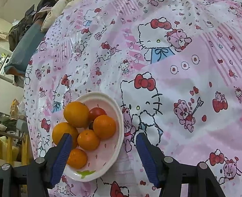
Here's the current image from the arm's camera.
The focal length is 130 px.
Operator: what is distance of the tablecloth at (191, 69) to the camera
(in metres)
Robot: 0.184
Operator: How far off is the surface at (148, 4) from whoever took this picture, in metres?
Robot: 0.282
Operator: Depth to the surface at (35, 23), please. (in metres)
Robot: 0.602
Operator: What's the z-distance of the surface at (186, 130) from the camera, in metres?
Robot: 0.174
Operator: please estimate depth for the plate at (117, 110)
(in metres)
Robot: 0.230
